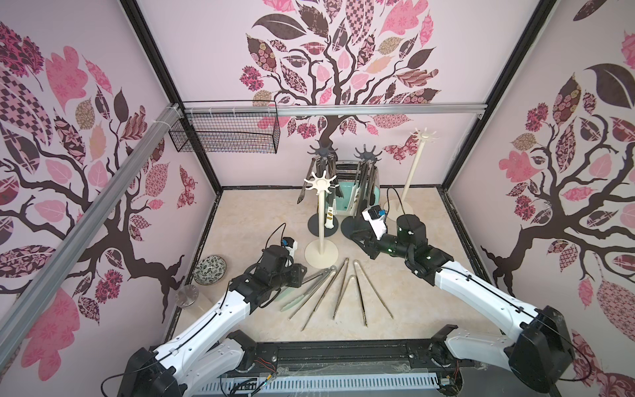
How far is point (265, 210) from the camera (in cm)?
115.4
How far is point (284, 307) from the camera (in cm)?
82.9
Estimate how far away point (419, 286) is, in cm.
90.4
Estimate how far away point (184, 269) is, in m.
0.990
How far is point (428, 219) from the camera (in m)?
1.104
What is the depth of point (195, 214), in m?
1.064
